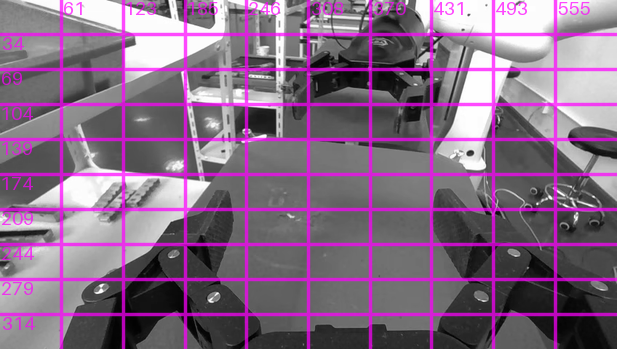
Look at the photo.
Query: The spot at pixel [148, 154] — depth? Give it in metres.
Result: It's about 2.39 m away.
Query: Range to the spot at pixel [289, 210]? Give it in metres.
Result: Close to 0.63 m.
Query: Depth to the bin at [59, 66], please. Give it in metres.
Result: Close to 0.31 m.
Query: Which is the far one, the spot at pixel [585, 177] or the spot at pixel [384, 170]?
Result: The spot at pixel [585, 177], it's more distant.
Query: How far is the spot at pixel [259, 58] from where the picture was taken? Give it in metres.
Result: Somewhere near 1.78 m.
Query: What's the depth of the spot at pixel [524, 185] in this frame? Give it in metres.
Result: Maybe 2.34 m.
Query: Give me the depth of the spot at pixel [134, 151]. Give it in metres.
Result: 2.42 m.
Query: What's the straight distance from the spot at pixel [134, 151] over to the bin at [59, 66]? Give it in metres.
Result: About 2.38 m, straight-line.
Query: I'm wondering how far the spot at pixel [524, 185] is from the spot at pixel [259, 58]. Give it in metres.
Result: Estimated: 2.10 m.
